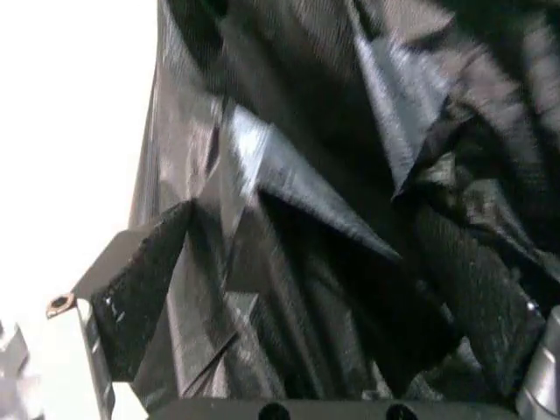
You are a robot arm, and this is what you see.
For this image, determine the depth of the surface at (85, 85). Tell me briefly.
Around 0.159 metres.
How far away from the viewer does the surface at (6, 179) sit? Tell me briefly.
Depth: 0.162 metres.
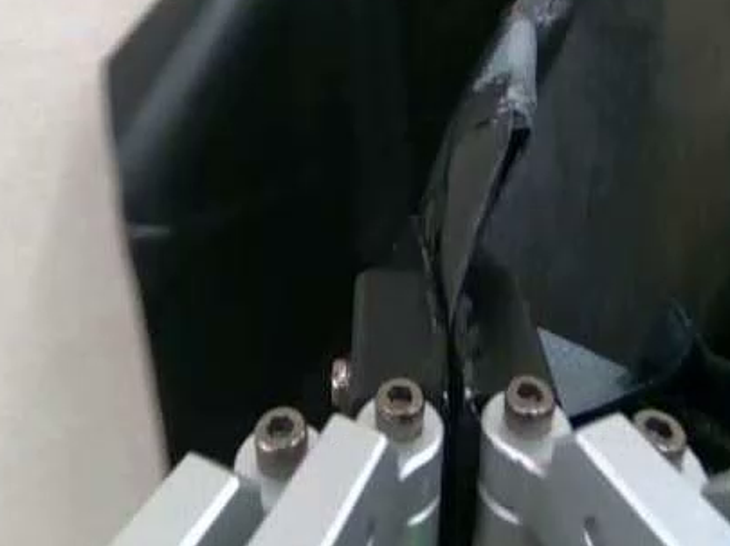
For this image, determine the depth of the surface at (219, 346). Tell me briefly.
Around 0.247 metres.
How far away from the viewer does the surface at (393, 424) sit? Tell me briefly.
Depth: 0.090 metres.
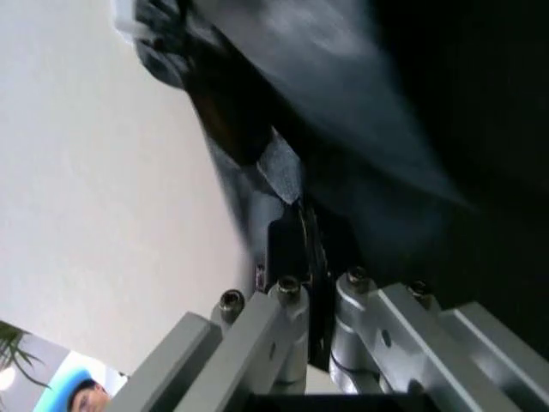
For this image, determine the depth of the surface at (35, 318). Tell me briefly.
Around 0.547 metres.
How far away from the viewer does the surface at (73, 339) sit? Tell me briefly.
Depth: 0.558 metres.
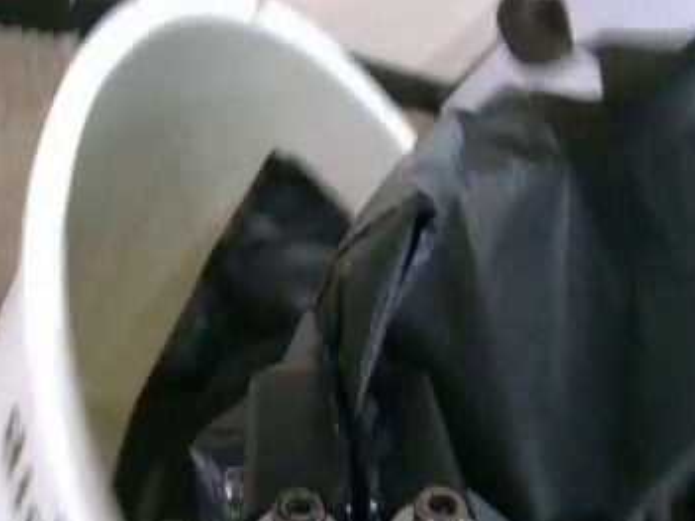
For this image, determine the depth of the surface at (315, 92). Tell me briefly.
Around 0.326 metres.
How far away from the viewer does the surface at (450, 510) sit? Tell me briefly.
Depth: 0.093 metres.
